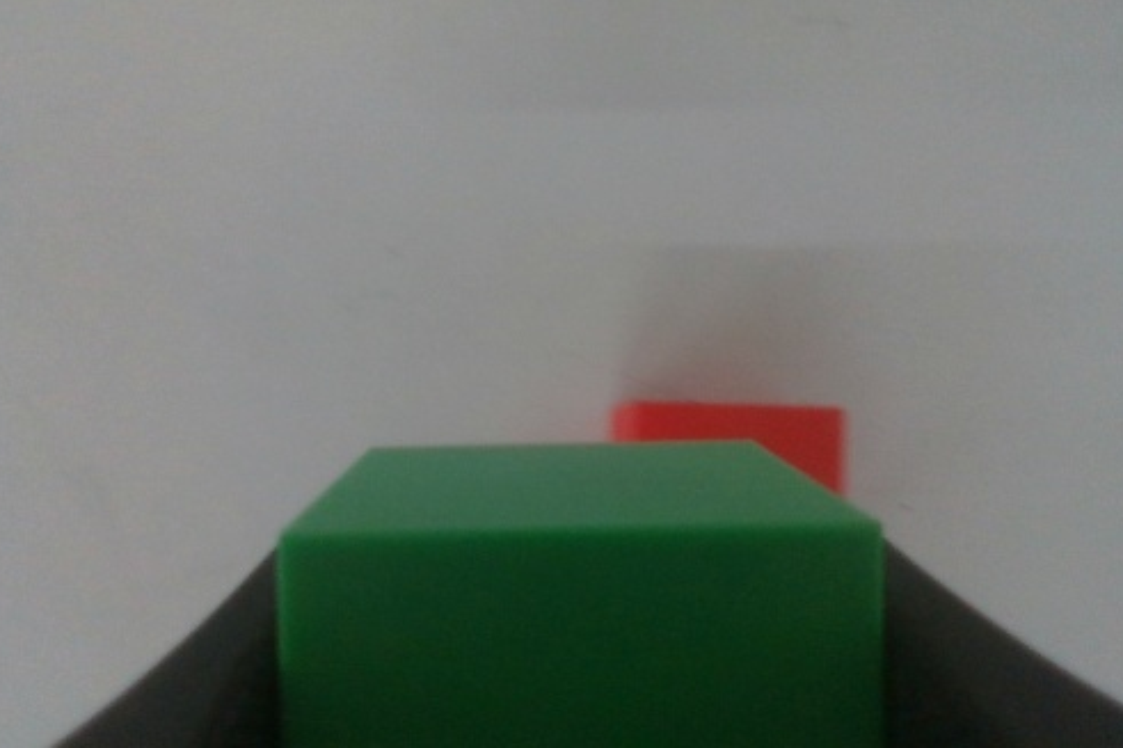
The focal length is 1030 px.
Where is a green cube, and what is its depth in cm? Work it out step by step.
Pixel: (552, 595)
Edges: (280, 594), (881, 594)
Size in pixels = 881 - 280 = 601 px
True size ≈ 5.5 cm
Distance = focal length · true size / size in pixels = 1030 · 5.5 / 601 = 9.4 cm
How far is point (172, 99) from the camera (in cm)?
28.2
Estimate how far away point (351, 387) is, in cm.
27.6
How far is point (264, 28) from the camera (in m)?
0.28
